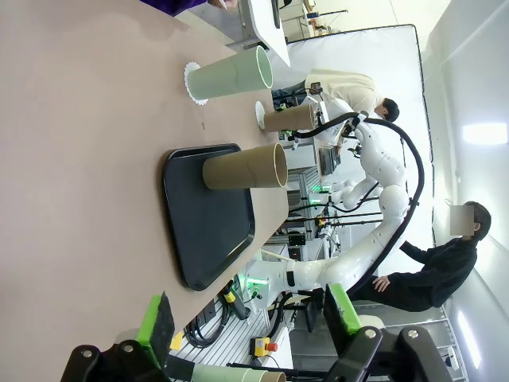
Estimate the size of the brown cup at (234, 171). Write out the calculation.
Physical span: about 16.9 cm
Opposite edges: (204, 177), (286, 163)
Span in pixels = sqrt((286 - 204)^2 + (177 - 163)^2) = 83 px
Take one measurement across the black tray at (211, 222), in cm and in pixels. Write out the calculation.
Physical span: about 26.4 cm
Opposite edges: (196, 148), (222, 271)
Span in pixels = sqrt((222 - 196)^2 + (271 - 148)^2) = 126 px
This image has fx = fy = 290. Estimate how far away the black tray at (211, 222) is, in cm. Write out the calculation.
Distance from the camera = focal length * physical span / span in pixels = 290 * 26.4 / 126 = 60.8 cm
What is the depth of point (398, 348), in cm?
8.9
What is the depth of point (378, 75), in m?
2.987
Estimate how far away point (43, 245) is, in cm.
25.2
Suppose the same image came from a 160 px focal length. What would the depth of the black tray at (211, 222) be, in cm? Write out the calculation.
Distance from the camera = focal length * physical span / span in pixels = 160 * 26.4 / 126 = 33.5 cm
